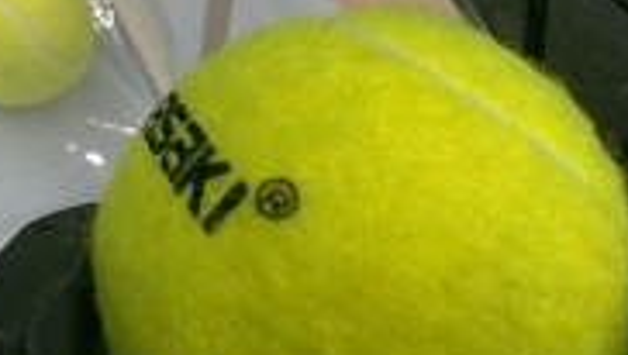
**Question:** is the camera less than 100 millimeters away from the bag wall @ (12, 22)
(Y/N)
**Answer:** N

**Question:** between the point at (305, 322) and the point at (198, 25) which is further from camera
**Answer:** The point at (198, 25)

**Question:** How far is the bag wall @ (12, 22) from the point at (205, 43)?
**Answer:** Approx. 76 millimeters

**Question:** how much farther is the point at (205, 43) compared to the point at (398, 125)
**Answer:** Approx. 229 millimeters

